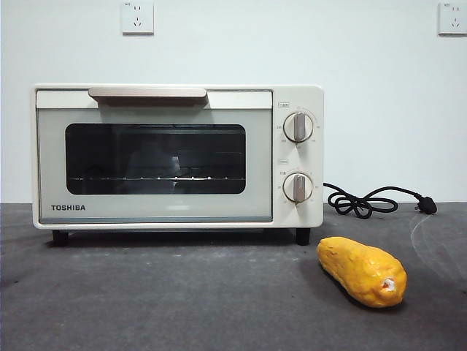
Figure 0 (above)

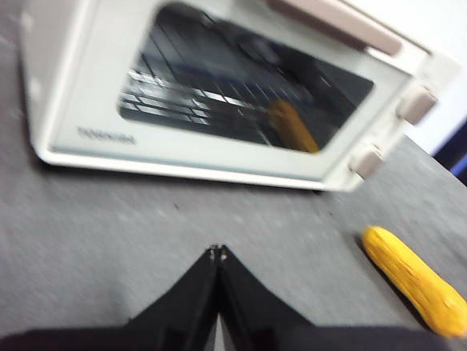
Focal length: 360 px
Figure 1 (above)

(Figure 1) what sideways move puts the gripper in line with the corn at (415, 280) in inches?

right 7.7 inches

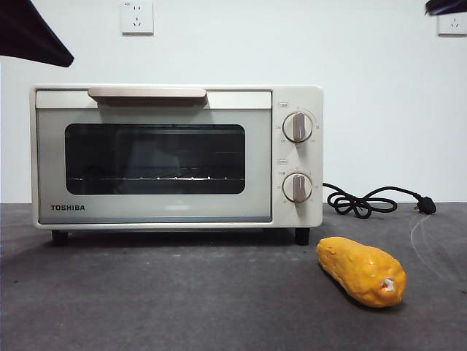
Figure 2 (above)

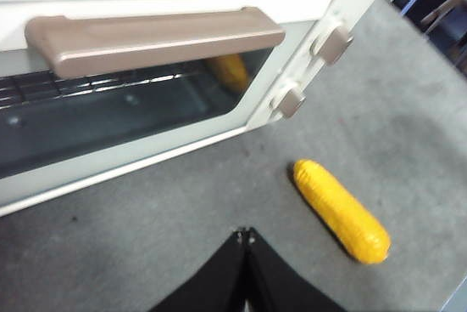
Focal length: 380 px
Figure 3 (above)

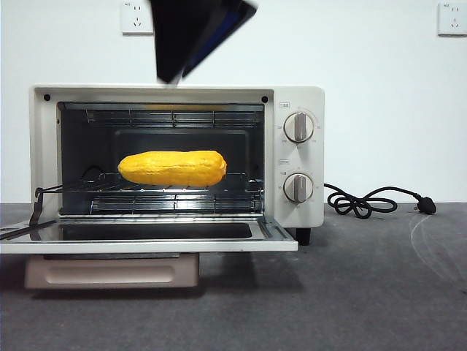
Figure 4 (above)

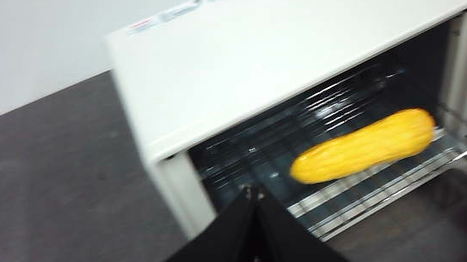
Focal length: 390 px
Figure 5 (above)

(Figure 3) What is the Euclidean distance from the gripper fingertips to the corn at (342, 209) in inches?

approximately 11.6 inches

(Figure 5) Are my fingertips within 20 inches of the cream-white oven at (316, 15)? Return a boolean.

true

